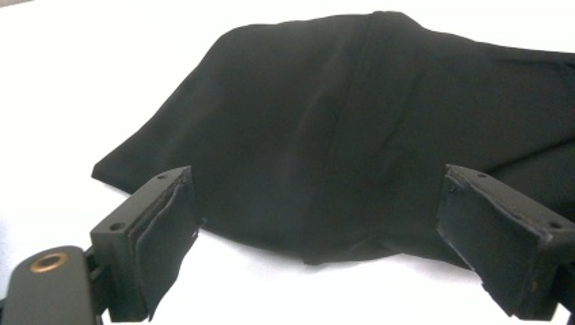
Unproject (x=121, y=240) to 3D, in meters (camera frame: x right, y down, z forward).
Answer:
(-0.035, 0.016, 0.061)

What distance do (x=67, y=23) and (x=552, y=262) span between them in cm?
34.5

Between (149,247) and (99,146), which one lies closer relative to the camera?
(149,247)

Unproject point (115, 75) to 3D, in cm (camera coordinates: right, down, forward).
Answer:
(-12.4, -6.3, 21.1)

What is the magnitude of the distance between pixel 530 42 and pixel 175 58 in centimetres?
29.5

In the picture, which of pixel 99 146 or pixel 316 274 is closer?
pixel 316 274

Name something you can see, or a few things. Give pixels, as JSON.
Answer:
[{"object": "black garment", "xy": [380, 127]}]

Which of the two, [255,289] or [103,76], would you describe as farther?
[103,76]

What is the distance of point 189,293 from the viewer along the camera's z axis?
136 mm

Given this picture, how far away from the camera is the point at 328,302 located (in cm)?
13.7

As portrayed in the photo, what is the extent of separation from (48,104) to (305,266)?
19.7 cm

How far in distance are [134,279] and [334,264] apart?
0.317 ft

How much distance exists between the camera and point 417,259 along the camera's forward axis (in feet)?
0.47

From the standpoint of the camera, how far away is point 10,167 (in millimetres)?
168

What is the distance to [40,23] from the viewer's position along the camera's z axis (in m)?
0.26

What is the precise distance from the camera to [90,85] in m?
0.20

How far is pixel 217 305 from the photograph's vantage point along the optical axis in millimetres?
134

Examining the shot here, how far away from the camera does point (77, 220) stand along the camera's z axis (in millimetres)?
153
